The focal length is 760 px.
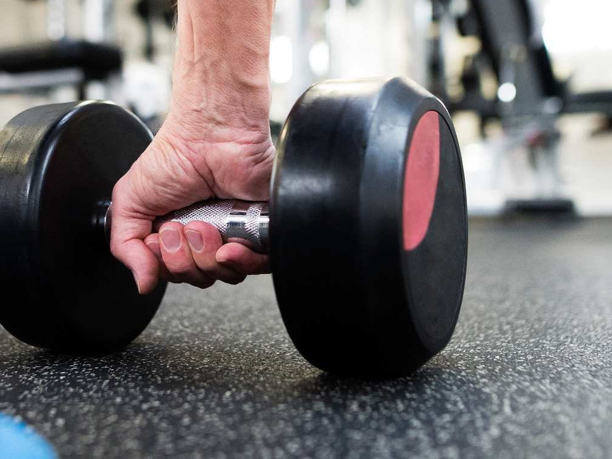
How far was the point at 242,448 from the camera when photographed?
43cm

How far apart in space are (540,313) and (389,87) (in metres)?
0.51

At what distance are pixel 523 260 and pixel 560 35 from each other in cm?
444

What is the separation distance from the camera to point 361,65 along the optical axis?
19.4ft

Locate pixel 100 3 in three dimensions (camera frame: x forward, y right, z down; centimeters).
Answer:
(297, -83, -92)

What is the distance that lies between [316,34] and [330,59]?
179 mm

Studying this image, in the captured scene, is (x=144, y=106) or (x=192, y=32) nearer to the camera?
(x=192, y=32)

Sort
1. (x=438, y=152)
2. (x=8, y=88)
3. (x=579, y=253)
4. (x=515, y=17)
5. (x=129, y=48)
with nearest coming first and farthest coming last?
(x=438, y=152), (x=579, y=253), (x=8, y=88), (x=515, y=17), (x=129, y=48)

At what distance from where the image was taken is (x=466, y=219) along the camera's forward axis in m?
0.65

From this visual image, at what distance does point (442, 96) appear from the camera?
10.9 ft

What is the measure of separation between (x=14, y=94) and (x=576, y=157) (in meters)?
3.28

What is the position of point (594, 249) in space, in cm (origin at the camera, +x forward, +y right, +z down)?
(191, 67, 4)

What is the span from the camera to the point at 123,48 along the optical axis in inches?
91.0

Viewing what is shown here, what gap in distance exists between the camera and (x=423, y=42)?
10.8 ft

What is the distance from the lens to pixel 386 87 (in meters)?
0.55

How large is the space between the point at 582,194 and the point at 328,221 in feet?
14.1

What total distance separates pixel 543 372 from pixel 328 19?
3.08 metres

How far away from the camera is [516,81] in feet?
9.74

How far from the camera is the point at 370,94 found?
53 cm

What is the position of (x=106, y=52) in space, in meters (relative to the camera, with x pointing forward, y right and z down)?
(2.18, -0.59, -0.52)

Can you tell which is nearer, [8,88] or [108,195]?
[108,195]

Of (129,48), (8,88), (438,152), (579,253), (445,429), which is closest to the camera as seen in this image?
(445,429)

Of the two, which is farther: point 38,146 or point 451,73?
point 451,73
